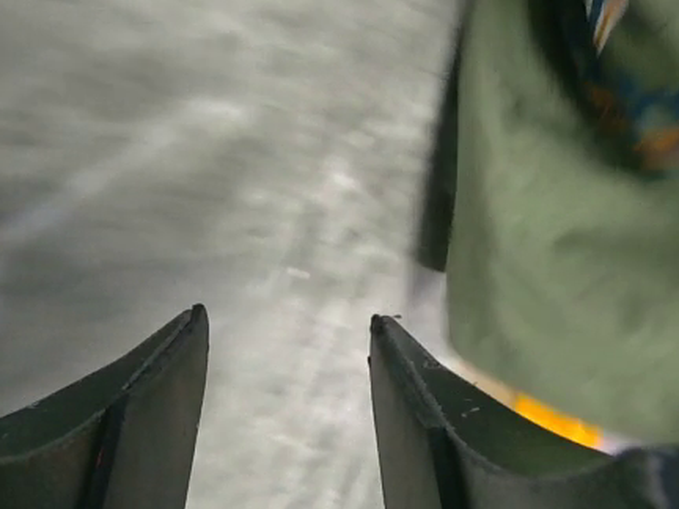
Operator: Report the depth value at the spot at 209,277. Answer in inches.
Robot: about 7.6 inches
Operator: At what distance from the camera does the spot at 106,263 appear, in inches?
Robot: about 6.3 inches
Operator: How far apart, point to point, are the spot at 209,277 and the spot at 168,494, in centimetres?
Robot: about 9.1 centimetres
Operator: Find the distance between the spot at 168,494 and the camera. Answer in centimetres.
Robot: about 11.0 centimetres
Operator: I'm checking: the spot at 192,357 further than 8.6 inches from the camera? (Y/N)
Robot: N
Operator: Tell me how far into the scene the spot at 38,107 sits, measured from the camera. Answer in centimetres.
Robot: about 13.2 centimetres
